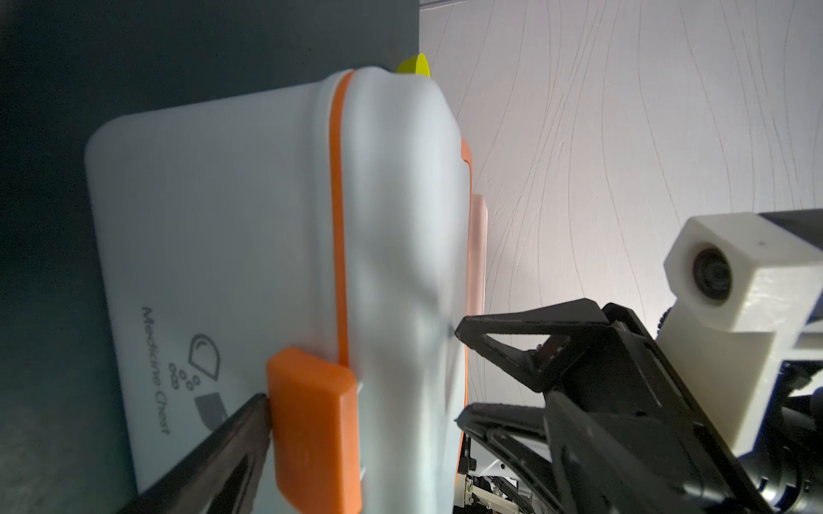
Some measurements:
<question>Move the jaws to point at the orange insert located at [313, 388]: how far each way? (Unit: millimeters)</question>
<answer>Left by 27 mm and up by 19 mm.</answer>
